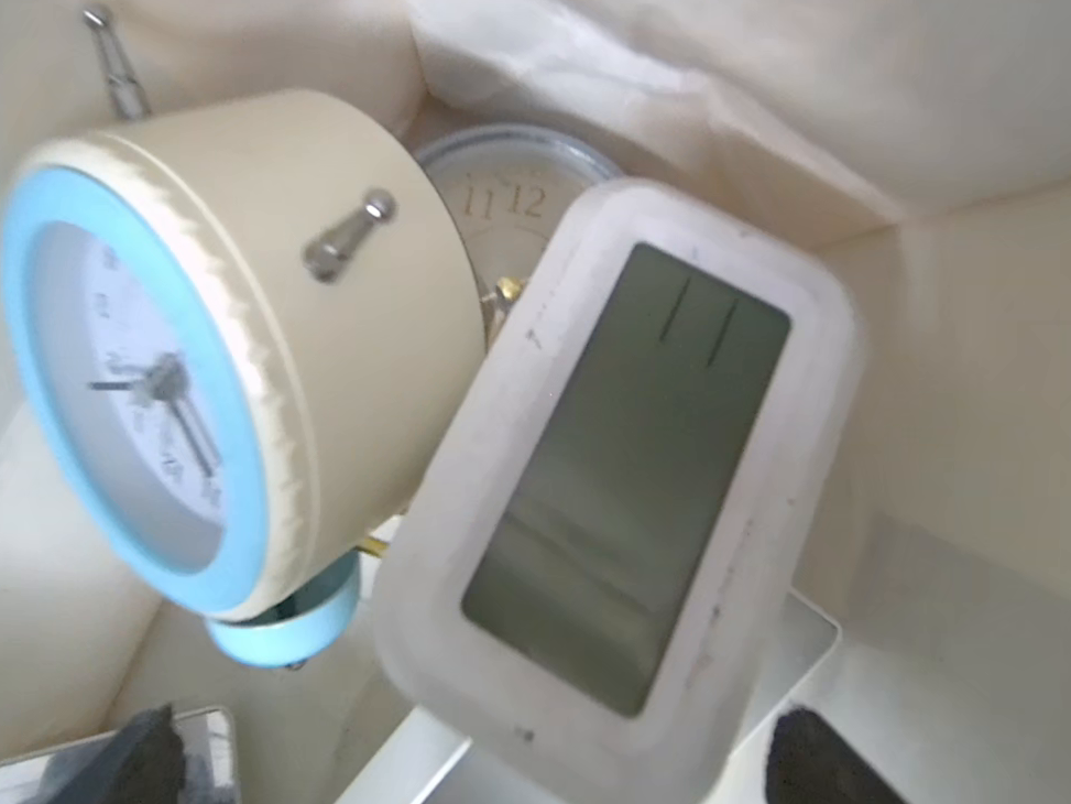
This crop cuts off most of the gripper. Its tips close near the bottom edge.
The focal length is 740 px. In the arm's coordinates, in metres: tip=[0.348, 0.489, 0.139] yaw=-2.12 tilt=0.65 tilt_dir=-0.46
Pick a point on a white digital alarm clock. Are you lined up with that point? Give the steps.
White digital alarm clock: at (588, 569)
Spot straight below the gripper: (483, 737)
Gap right in the picture ≈ 0.014 m
Gap up in the picture ≈ 0.021 m
Picture right, in the arm's axes = (cos(yaw), sin(yaw)) = (cos(-2.12), sin(-2.12)) = (-0.522, -0.853)
Picture up, in the arm's axes = (-sin(yaw), cos(yaw)) = (0.853, -0.522)
Move = gap right · picture right + gap up · picture up = 0.014 · (-0.522, -0.853) + 0.021 · (0.853, -0.522) = (0.011, -0.023) m
Goal = tip + move = (0.348, 0.489) + (0.011, -0.023) = (0.359, 0.466) m
Distance to move = √(0.011² + (-0.023)²) = 0.025 m
Lined up (within 0.02 m)? 0.025 ≥ 0.02, so no
